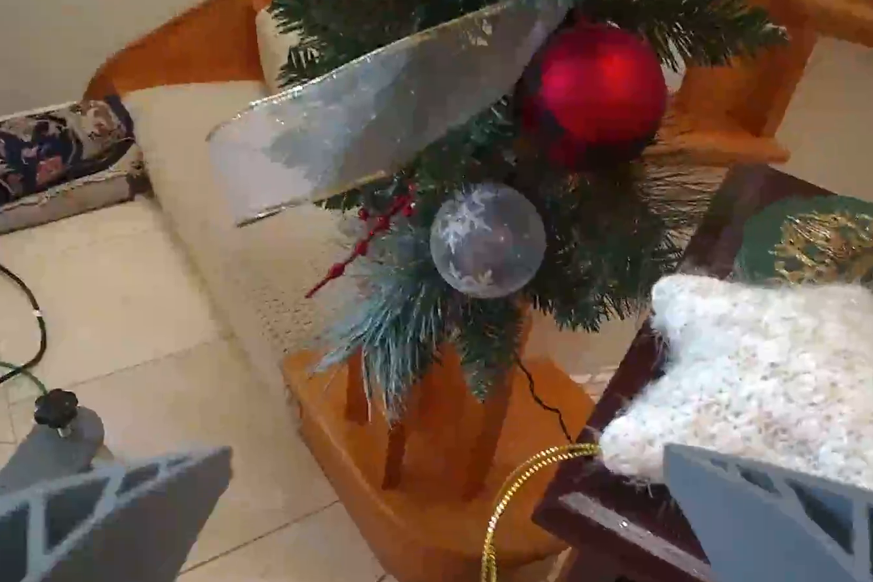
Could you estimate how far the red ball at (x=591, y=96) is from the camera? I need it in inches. 12.6 inches.
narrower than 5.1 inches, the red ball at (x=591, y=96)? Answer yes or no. Yes.
